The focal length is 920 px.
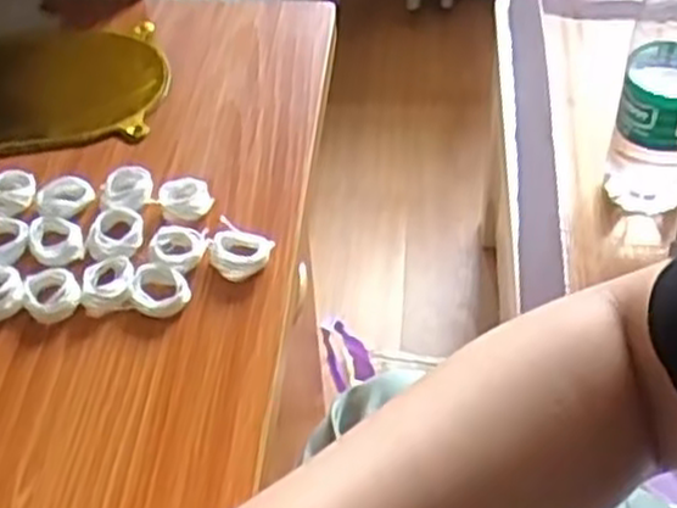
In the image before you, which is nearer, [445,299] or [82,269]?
[82,269]

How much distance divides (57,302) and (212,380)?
0.303ft

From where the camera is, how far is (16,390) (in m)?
0.431

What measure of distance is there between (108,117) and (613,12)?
31.86 inches

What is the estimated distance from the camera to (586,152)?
58.44 inches

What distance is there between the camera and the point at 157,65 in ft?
1.991

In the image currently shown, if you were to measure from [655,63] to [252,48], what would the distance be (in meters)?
0.470

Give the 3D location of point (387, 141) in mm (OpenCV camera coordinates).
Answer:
(98, -224, 1836)

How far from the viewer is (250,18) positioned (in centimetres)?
63.3

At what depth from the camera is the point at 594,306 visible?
40.1cm

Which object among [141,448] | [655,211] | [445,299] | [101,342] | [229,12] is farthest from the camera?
[445,299]

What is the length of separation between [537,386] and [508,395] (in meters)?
0.012

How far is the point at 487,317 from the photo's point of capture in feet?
4.655

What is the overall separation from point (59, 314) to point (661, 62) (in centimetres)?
67.1

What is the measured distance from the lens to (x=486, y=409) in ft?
1.189

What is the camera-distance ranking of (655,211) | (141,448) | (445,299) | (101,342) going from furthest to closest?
(445,299)
(655,211)
(101,342)
(141,448)

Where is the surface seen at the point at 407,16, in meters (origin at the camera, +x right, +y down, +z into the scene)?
(0.132, -0.456, 1.761)

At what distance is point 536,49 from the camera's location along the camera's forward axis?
1.142 metres

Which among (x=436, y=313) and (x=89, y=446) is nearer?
(x=89, y=446)

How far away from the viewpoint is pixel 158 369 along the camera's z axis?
0.435 meters

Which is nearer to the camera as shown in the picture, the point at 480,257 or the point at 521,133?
the point at 521,133

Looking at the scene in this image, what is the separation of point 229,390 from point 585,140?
1.145 meters

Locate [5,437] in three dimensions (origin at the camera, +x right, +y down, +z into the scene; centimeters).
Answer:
(-14.9, 8.2, 41.4)
